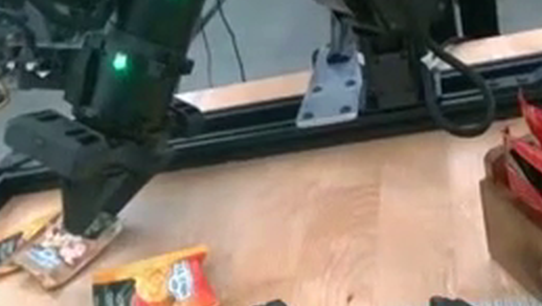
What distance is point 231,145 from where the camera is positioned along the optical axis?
572mm

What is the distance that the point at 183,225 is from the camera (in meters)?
0.50

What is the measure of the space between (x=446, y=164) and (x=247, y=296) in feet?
0.57

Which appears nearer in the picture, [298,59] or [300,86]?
[300,86]

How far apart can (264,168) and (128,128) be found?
0.434ft

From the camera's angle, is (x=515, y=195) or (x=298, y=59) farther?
(x=298, y=59)

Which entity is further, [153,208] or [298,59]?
[298,59]

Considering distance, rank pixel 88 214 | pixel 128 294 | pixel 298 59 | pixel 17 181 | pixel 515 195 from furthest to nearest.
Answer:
pixel 298 59 > pixel 17 181 > pixel 88 214 > pixel 128 294 > pixel 515 195

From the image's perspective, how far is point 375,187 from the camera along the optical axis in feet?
1.56

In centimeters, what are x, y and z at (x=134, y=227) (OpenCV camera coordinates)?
(-10.4, 5.7, 52.0)

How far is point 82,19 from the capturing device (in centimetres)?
43.9

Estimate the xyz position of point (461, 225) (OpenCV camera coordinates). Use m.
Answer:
(0.117, 0.044, 0.411)

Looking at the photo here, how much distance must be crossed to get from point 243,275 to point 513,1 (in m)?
3.21

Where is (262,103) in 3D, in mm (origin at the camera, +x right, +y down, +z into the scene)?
(-7, -44, 619)

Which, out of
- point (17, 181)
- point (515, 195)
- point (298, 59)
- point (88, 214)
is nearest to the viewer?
point (515, 195)

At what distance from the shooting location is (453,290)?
36.0 centimetres

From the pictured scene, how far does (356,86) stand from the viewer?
22.92 inches

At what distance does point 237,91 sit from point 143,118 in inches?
10.64

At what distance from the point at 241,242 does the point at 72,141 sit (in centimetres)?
13.1

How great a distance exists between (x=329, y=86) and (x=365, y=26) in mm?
97

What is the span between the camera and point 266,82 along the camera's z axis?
2.311 ft

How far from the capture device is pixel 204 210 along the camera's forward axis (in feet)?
1.69

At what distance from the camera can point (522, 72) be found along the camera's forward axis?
0.54m
